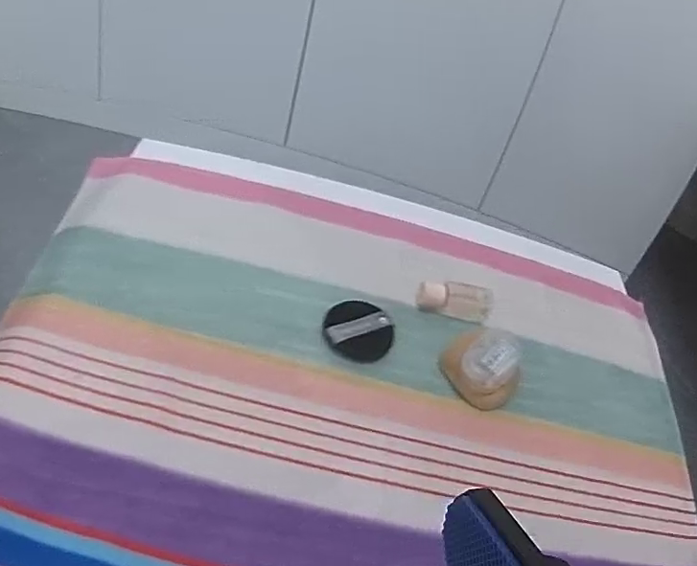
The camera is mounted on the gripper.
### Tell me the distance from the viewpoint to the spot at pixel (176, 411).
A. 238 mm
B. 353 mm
B.

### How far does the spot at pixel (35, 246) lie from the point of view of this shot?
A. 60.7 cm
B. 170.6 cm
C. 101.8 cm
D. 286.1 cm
C.

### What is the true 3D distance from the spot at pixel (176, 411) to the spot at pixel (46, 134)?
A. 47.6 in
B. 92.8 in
A.

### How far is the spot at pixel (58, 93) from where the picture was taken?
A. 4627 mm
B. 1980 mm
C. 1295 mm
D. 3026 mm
C.

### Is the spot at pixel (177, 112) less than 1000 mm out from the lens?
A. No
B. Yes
A.

